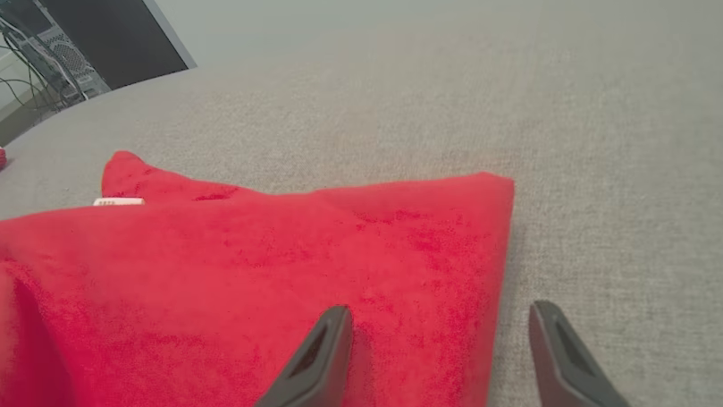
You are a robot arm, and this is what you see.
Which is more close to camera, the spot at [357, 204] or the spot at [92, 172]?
The spot at [357, 204].
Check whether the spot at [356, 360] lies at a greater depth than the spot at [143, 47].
Nope.
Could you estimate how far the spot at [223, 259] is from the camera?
0.157 meters.
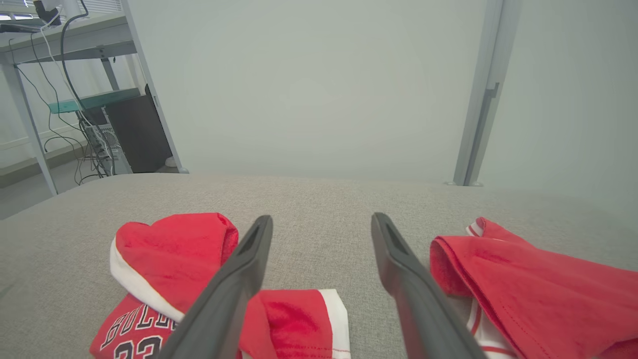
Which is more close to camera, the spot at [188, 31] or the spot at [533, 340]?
The spot at [533, 340].
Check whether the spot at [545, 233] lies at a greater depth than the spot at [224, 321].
Yep.
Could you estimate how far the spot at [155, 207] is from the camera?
0.401 meters.
